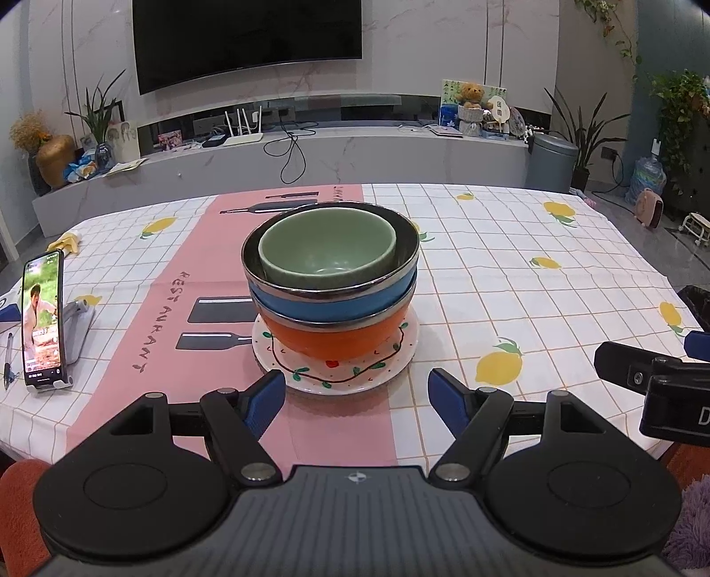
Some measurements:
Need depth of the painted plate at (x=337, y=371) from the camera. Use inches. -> 9.9 inches
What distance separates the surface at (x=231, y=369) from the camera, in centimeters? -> 27.6 centimeters
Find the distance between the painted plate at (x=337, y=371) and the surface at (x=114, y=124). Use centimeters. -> 205.8 centimeters
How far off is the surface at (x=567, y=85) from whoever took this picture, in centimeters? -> 135.8 centimeters
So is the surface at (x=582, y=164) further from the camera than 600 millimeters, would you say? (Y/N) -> Y
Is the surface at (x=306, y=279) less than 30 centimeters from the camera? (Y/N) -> Y
